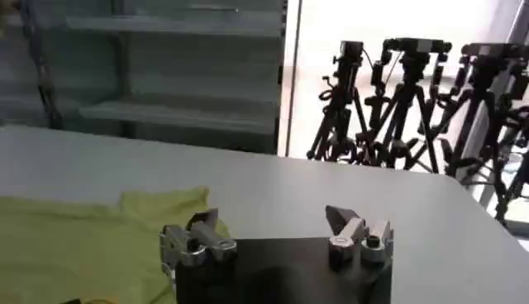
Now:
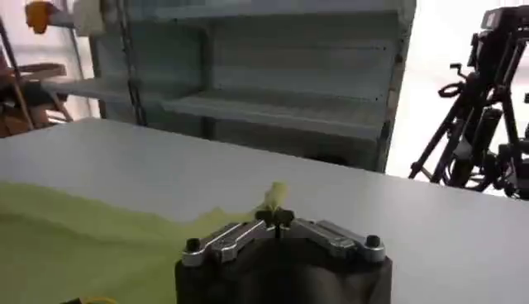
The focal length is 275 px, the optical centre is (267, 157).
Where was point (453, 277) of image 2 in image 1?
[287, 199]
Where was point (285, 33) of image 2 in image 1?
[197, 45]
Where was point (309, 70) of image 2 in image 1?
[220, 78]
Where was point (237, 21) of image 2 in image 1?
[151, 32]
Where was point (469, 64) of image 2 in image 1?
[334, 77]
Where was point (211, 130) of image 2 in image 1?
[131, 129]
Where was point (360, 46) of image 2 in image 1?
[260, 59]
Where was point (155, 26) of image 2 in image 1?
[67, 34]
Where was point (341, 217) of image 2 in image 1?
[233, 179]
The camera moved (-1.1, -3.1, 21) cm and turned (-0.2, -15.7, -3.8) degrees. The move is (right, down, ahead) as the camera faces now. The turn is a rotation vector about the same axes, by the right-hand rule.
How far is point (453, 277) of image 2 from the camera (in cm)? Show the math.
In image 1: (287, 199)
Lens distortion: small
With the camera's turn undone = (287, 199) rotated by (0.2, 15.7, 3.8) degrees = (363, 204)
Disparity in x = 363 - 453 = -90 px
Pixels from centre = 363 - 267 = 96 px
Depth = (focal length * move right - pixels from centre * move ahead) / disparity = (275 * (-1.1) - 96 * 21) / (-90) = (-302.5 - 2016) / (-90) = -2318.5 / (-90) = 25.8 cm
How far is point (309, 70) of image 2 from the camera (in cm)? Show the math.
In image 1: (220, 78)
Lens distortion: small
With the camera's turn undone = (220, 78) rotated by (0.2, 15.7, 3.8) degrees = (301, 77)
Disparity in x = 301 - 309 = -8 px, too small to triangulate
Estimated depth ≈ 122.1 cm
